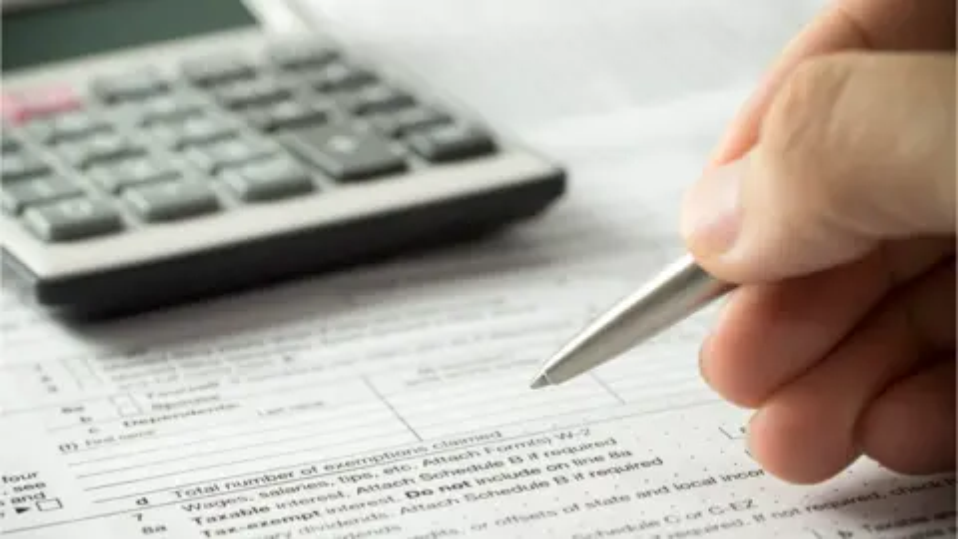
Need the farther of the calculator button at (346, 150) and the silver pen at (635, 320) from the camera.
The calculator button
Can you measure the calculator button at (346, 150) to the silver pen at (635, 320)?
117 mm
